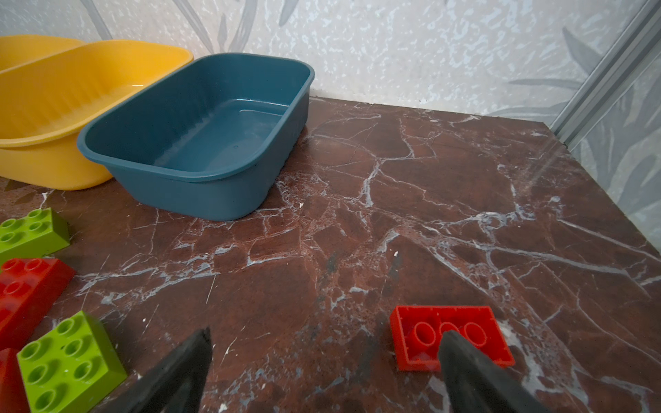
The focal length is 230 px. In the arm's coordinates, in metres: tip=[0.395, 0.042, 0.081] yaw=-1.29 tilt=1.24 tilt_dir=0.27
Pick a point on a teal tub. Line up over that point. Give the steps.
Teal tub: pixel (214, 132)
Spot straight below the gripper: (316, 380)
Error right in the image ≈ -0.138 m
Error up in the image ≈ 0.259 m
Image right, in the arm's axes = (cos(yaw), sin(yaw)) = (cos(-1.29), sin(-1.29)) = (0.277, -0.961)
Image up, in the arm's axes = (-sin(yaw), cos(yaw)) = (0.961, 0.277)
Move = error right × image right + error up × image up = -0.138 × (0.277, -0.961) + 0.259 × (0.961, 0.277) = (0.211, 0.204) m
Goal = tip + move = (0.395, 0.042) + (0.211, 0.204) = (0.606, 0.246) m
Distance to move = √(0.211² + 0.204²) = 0.293 m
Lined up to begin with (within 0.02 m)? 0.293 ≥ 0.02, so no
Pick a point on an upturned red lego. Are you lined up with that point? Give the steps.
Upturned red lego: pixel (422, 332)
Spot straight below the gripper: (316, 380)
Error right in the image ≈ 0.067 m
Error up in the image ≈ 0.020 m
Image right, in the arm's axes = (cos(yaw), sin(yaw)) = (cos(-1.29), sin(-1.29)) = (0.277, -0.961)
Image up, in the arm's axes = (-sin(yaw), cos(yaw)) = (0.961, 0.277)
Move = error right × image right + error up × image up = 0.067 × (0.277, -0.961) + 0.020 × (0.961, 0.277) = (0.038, -0.059) m
Goal = tip + move = (0.395, 0.042) + (0.038, -0.059) = (0.433, -0.017) m
Distance to move = √(0.038² + (-0.059)²) = 0.070 m
Lined up (within 0.02 m)? 0.070 ≥ 0.02, so no
